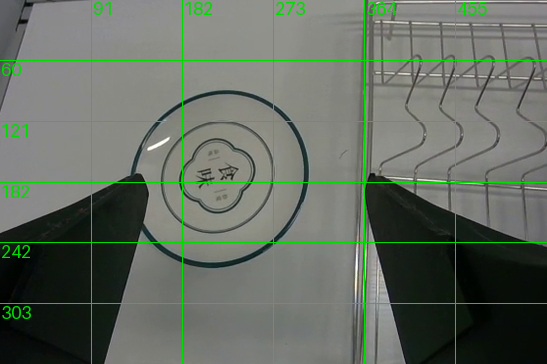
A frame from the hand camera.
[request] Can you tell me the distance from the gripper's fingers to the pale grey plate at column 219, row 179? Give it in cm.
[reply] 25.2 centimeters away.
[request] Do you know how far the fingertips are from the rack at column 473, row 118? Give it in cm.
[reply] Estimated at 31.6 centimeters.
